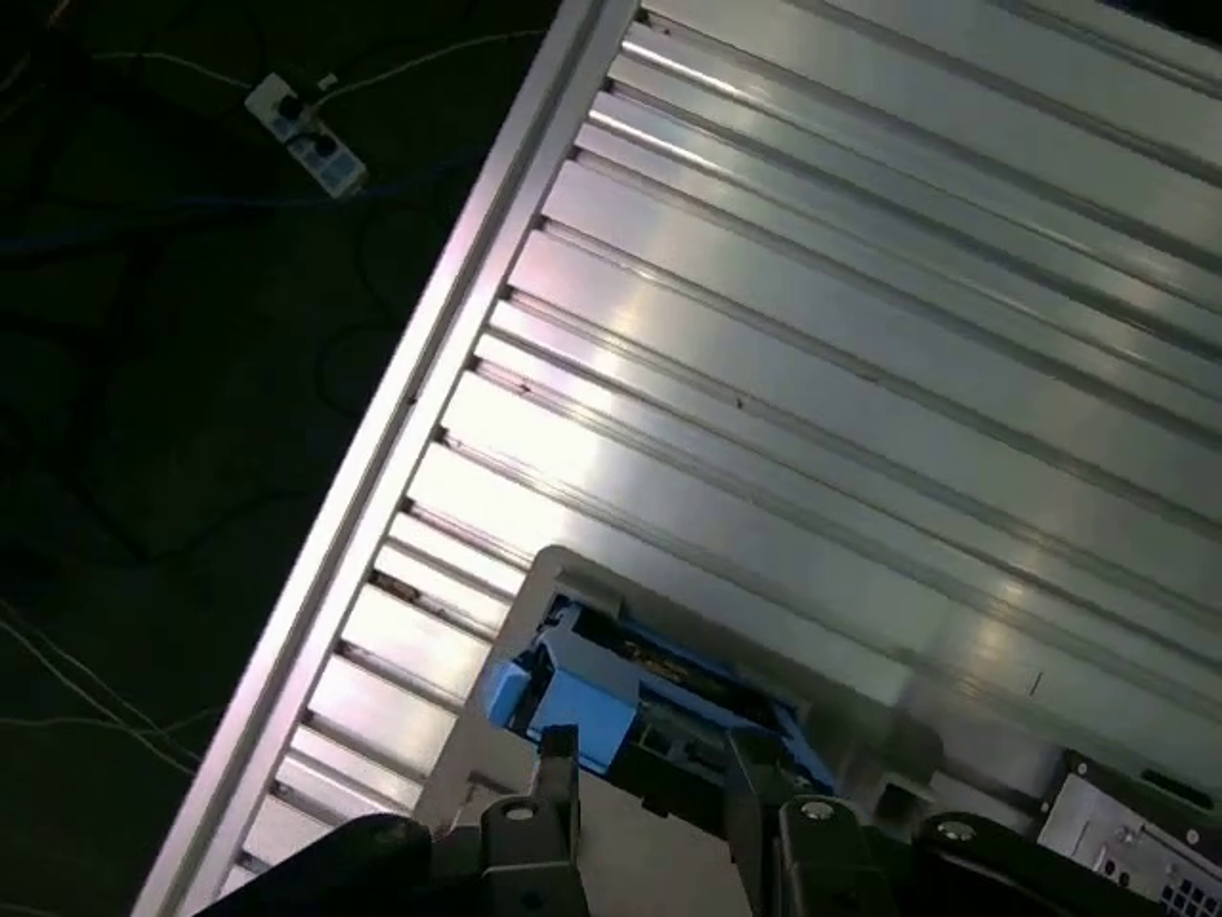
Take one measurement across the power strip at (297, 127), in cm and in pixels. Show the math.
Actual size ~ 24.3 cm
Edges: (257, 86), (358, 190)
Size in pixels = sqrt((358 - 257)**2 + (190 - 86)**2) = 145 px
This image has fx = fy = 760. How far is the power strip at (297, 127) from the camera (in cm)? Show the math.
Distance from the camera = focal length * actual size / size in pixels = 760 * 24.3 / 145 = 127.4 cm
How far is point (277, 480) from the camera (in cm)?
123.9
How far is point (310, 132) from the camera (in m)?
1.227
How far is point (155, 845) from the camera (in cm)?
124.0
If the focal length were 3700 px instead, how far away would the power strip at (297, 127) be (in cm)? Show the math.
Distance from the camera = focal length * actual size / size in pixels = 3700 * 24.3 / 145 = 620.1 cm
